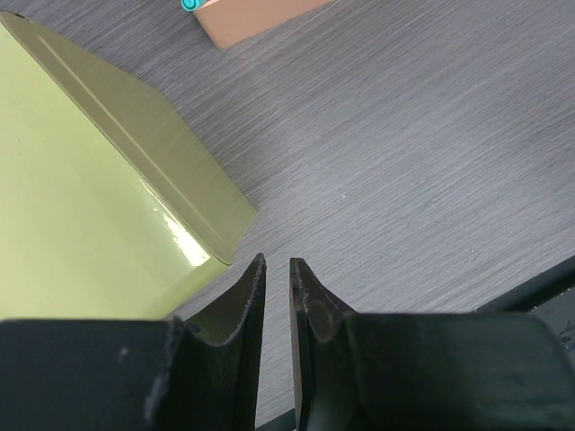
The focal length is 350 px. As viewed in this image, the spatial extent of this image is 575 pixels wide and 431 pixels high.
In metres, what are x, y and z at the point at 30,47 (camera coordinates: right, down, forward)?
(-0.106, -0.070, 0.143)

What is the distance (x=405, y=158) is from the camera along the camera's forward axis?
342 mm

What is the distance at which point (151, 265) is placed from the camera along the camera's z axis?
165 millimetres

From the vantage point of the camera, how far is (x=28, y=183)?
0.15m

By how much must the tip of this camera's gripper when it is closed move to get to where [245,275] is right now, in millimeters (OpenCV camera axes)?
(-11, 1, -30)

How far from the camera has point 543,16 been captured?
1.056 ft

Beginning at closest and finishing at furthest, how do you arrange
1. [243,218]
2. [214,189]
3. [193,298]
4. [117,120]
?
[117,120] → [214,189] → [243,218] → [193,298]

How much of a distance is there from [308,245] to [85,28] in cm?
29.4

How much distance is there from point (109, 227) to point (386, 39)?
294 millimetres

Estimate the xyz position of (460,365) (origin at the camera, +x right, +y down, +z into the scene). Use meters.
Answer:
(0.016, 0.013, 0.032)

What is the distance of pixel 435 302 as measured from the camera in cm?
36.3

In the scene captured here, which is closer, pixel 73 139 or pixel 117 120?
pixel 73 139

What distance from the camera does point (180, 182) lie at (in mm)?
195

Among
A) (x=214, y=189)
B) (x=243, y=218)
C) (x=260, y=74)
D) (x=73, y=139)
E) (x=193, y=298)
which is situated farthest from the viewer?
(x=193, y=298)

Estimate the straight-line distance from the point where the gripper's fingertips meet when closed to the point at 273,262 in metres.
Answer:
0.21

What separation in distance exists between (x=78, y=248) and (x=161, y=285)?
41 millimetres

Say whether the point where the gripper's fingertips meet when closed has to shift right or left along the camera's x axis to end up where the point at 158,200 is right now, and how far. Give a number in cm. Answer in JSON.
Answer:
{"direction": "left", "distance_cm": 5.5}

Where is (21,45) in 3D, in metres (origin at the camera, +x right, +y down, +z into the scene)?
(-0.107, -0.069, 0.139)

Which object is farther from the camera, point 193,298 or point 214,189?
point 193,298

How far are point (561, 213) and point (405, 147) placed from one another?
0.564 feet

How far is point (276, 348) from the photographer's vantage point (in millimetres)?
372

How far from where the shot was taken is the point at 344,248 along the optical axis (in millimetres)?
355

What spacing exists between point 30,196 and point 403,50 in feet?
1.04

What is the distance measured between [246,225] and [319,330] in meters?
0.20

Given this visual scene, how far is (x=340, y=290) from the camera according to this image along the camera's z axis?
36.2cm

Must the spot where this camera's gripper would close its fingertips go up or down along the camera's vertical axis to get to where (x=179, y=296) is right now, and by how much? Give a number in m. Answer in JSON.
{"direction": "down", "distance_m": 0.020}
